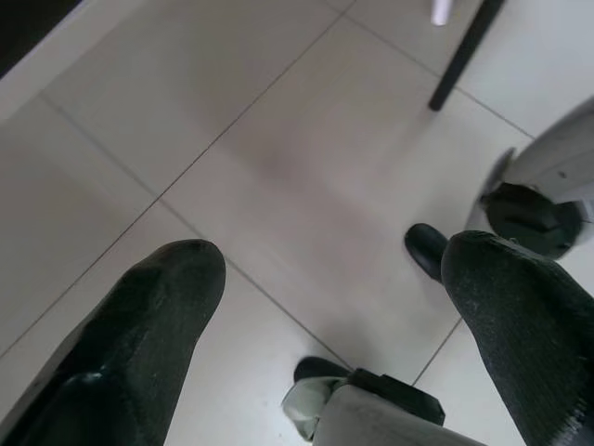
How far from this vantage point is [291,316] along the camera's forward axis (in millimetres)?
633

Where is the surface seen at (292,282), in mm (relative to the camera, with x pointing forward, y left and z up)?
(650, 13, -99)

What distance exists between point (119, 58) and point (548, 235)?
905 millimetres

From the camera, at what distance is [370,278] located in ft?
2.11

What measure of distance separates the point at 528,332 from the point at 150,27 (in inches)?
39.37

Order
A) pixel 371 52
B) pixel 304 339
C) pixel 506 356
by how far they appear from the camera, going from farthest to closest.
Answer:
pixel 371 52
pixel 304 339
pixel 506 356

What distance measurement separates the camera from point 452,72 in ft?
2.27

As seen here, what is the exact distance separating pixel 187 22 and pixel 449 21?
579 mm

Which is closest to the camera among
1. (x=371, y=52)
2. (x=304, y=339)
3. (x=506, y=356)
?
(x=506, y=356)

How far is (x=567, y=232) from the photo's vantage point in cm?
31.7

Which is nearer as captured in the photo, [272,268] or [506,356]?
[506,356]

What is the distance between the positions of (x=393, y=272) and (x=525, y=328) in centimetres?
58.9

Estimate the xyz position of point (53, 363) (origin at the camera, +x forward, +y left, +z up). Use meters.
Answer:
(0.057, 0.037, -0.021)

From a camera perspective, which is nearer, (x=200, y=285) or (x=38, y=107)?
(x=200, y=285)

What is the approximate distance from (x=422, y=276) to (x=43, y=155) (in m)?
0.81

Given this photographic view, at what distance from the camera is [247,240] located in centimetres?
67.1

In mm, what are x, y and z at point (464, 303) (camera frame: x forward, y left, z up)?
(93, -41, -19)

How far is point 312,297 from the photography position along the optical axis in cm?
64.0

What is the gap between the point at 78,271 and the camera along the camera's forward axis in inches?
26.22

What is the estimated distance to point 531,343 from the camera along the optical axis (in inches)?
2.73

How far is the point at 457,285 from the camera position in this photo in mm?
96

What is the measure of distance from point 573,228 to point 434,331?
0.35m

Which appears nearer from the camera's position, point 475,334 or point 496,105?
point 475,334
